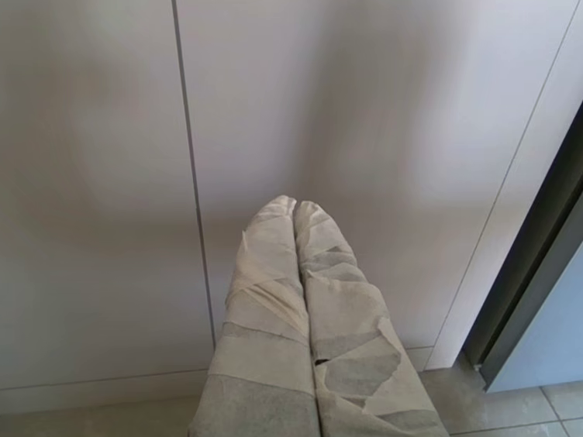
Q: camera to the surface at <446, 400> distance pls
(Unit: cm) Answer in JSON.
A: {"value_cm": 110.9}
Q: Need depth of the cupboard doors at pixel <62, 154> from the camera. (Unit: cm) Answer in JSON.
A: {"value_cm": 61.3}
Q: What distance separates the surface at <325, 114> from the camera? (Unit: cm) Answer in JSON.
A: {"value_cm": 65.6}
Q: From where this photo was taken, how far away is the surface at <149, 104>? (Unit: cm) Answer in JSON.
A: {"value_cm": 59.6}
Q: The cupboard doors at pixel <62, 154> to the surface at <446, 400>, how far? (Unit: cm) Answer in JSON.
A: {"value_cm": 91.9}
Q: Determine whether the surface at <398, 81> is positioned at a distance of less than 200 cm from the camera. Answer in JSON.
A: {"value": true}
